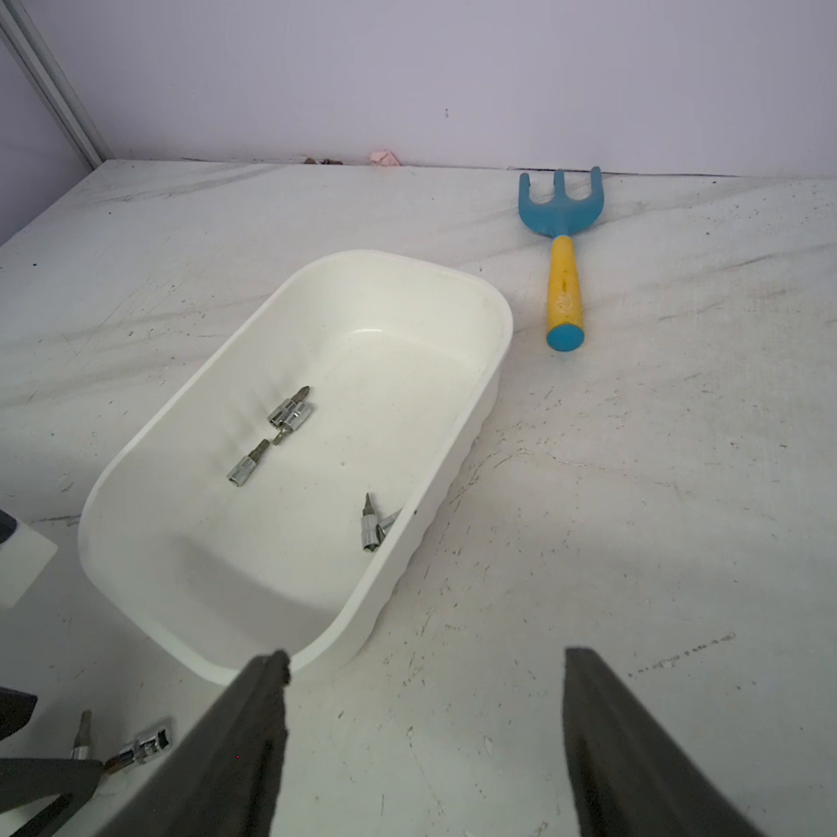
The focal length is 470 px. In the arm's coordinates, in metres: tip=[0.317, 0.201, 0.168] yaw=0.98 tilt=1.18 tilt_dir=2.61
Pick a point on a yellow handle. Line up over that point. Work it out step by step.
Yellow handle: at (563, 283)
Going straight down, the gripper lands at: (471, 767)
Gap right in the picture ≈ 0.087 m
Gap up in the picture ≈ 0.265 m
Picture right, in the arm's axes = (cos(yaw), sin(yaw)) = (cos(0.98), sin(0.98)) = (0.557, 0.830)
Picture up, in the arm's axes = (-sin(yaw), cos(yaw)) = (-0.830, 0.557)
Move = gap right × picture right + gap up × picture up = 0.087 × (0.557, 0.830) + 0.265 × (-0.830, 0.557) = (-0.171, 0.220) m
Goal = tip + move = (0.317, 0.201) + (-0.171, 0.220) = (0.146, 0.421) m
Distance to move = √((-0.171)² + 0.220²) = 0.279 m
Lined up before the move (within 0.02 m)? 0.279 ≥ 0.02, so no
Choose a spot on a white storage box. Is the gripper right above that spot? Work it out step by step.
White storage box: at (242, 570)
Going straight down, the gripper lands at: (471, 767)
Gap right in the picture ≈ -0.128 m
Gap up in the picture ≈ 0.089 m
Picture right, in the arm's axes = (cos(yaw), sin(yaw)) = (cos(0.98), sin(0.98)) = (0.557, 0.830)
Picture up, in the arm's axes = (-sin(yaw), cos(yaw)) = (-0.830, 0.557)
Move = gap right × picture right + gap up × picture up = -0.128 × (0.557, 0.830) + 0.089 × (-0.830, 0.557) = (-0.145, -0.057) m
Goal = tip + move = (0.317, 0.201) + (-0.145, -0.057) = (0.172, 0.144) m
Distance to move = √((-0.145)² + (-0.057)²) = 0.156 m
Lined up (within 0.02 m)? 0.156 ≥ 0.02, so no
